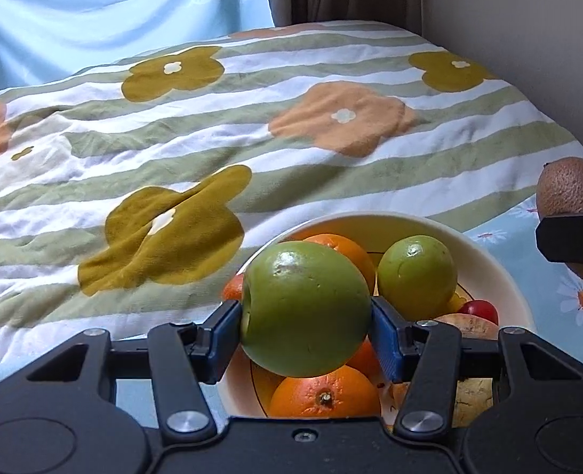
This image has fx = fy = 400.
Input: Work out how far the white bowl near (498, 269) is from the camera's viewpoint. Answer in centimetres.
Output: 24.7
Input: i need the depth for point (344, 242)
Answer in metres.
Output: 0.248
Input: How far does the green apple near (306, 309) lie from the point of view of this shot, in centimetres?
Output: 12.6
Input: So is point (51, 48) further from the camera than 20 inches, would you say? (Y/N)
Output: Y
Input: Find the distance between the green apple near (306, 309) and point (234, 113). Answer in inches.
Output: 28.5
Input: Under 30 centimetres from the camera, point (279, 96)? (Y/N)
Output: N
